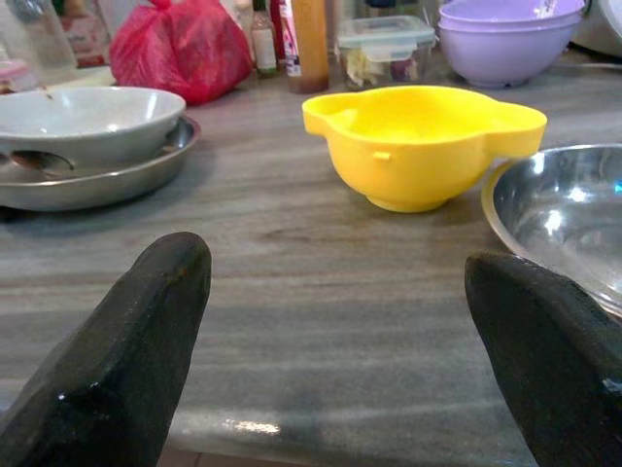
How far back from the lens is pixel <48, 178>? 0.266 m
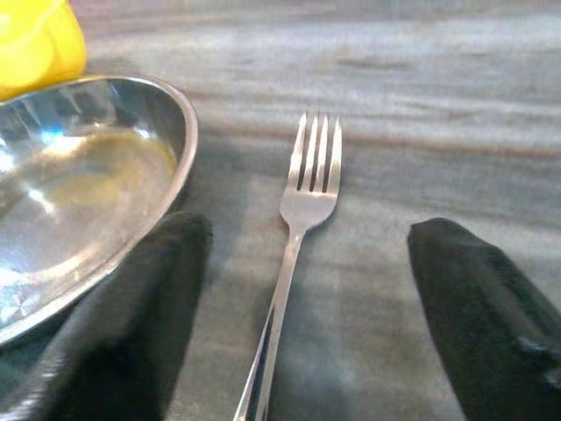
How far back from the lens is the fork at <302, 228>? 0.140 m
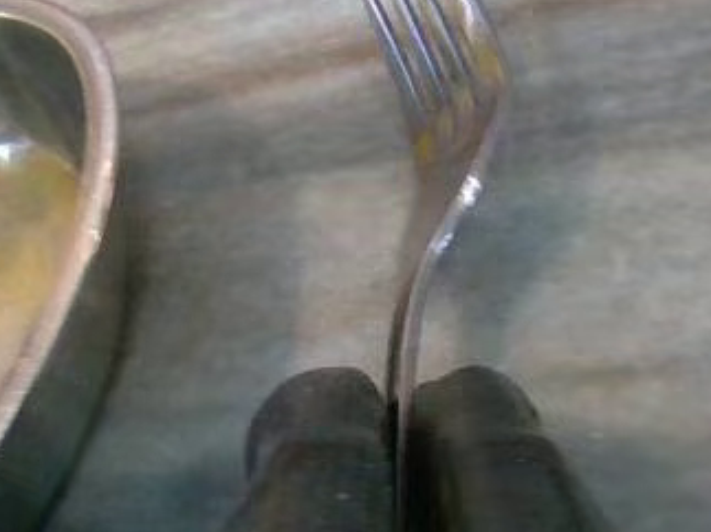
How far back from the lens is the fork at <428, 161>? 0.135 m
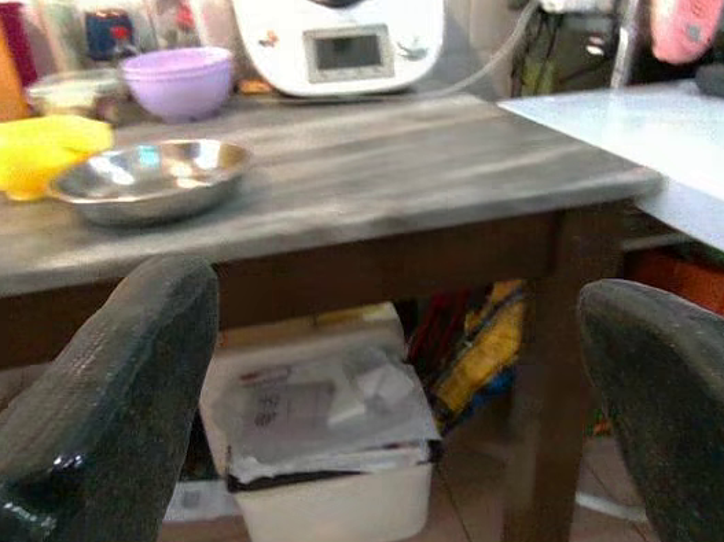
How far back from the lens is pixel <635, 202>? 0.468 m
